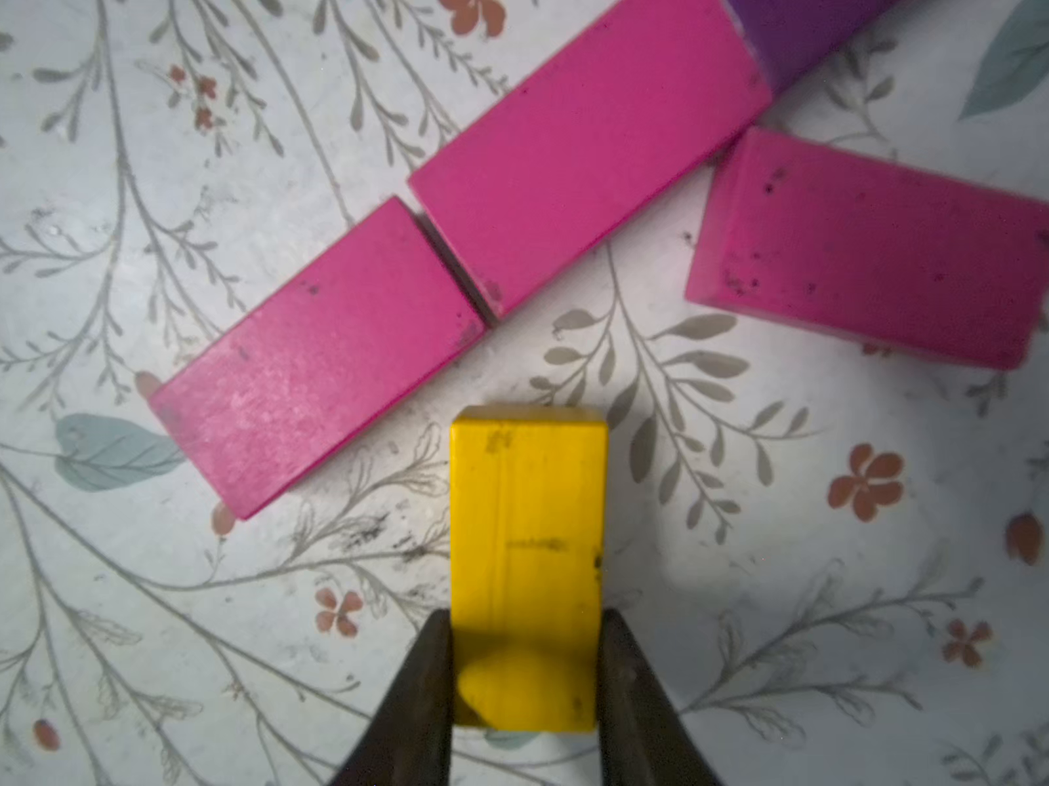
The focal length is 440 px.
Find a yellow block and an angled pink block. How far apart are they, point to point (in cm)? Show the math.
Yellow block: pixel (526, 453), depth ~ 8.2 cm
Angled pink block: pixel (653, 88), depth ~ 7.7 cm
Difference across the image ~ 6.4 cm
Depth difference = 8.2 - 7.7 = 0.5 cm
Total distance = sqrt(difference across the image**2 + depth difference**2) = sqrt(6.4**2 + 0.5**2) = 6.4 cm
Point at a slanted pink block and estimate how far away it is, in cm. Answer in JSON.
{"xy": [863, 249], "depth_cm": 8.1}
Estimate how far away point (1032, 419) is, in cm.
9.8
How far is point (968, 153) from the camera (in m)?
0.092
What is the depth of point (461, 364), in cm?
9.7
